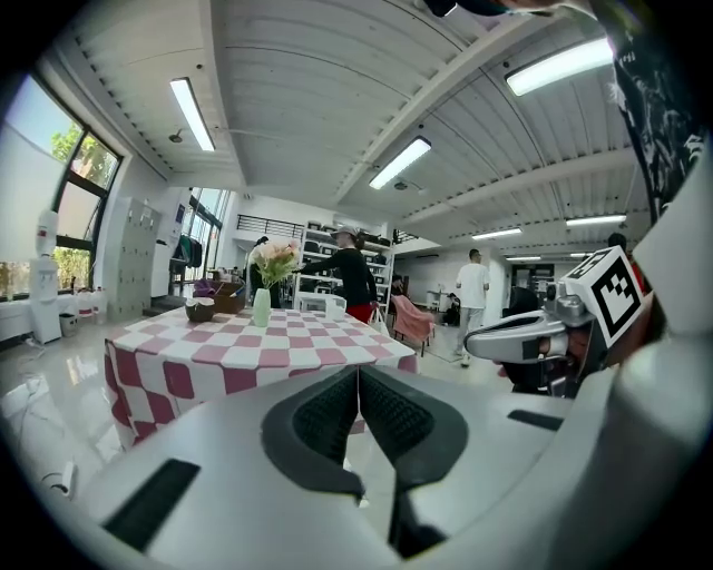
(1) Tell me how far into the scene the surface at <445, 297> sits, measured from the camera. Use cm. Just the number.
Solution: 501
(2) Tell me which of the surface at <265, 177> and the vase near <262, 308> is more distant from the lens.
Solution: surface at <265, 177>
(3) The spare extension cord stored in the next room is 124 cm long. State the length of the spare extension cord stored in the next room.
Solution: 124 cm
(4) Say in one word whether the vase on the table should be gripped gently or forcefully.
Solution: Gently
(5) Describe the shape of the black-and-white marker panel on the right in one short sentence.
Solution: The marker panel is square.
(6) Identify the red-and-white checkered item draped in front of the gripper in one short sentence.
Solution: It is a tablecloth.
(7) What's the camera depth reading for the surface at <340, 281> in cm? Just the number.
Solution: 327
